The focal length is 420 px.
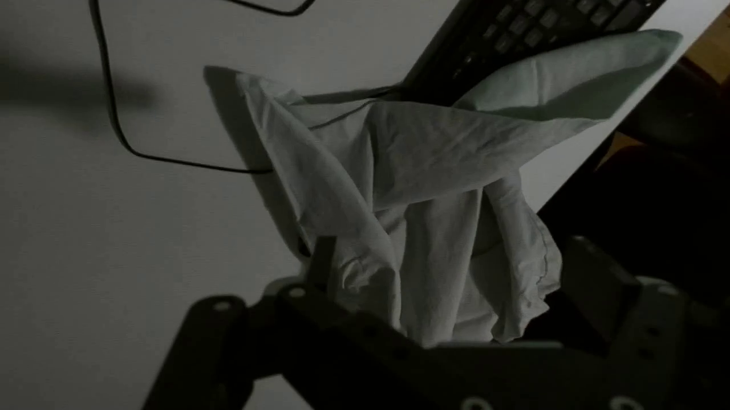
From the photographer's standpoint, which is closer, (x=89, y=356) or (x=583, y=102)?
(x=583, y=102)

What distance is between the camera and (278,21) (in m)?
0.378

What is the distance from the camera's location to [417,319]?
0.417 meters

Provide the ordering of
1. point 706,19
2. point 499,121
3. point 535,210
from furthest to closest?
point 535,210 → point 706,19 → point 499,121

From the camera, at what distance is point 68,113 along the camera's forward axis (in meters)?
0.420

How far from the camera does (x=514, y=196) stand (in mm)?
363

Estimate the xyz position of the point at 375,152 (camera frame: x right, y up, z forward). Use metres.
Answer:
(0.008, 0.052, 0.402)

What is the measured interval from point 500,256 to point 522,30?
20.2cm

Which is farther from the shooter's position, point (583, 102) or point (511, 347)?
point (583, 102)

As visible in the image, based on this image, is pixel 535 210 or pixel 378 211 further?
pixel 535 210

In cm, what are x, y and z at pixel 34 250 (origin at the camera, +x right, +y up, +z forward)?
(-41.2, -5.5, 51.8)

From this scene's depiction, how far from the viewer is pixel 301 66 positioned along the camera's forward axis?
40.1cm

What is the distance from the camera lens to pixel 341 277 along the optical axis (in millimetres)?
425

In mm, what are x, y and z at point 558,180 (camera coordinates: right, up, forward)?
(215, 30, 470)

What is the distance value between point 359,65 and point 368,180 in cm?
11.1

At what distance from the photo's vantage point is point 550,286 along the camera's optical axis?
0.374m

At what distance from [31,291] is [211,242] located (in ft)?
0.876

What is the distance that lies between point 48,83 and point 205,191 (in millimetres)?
174

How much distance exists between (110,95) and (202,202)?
14.1 centimetres

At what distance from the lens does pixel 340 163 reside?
1.274 feet

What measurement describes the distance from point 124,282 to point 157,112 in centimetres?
25.9

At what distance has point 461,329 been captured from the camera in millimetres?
425

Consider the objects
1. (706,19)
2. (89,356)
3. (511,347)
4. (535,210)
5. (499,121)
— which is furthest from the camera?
(89,356)
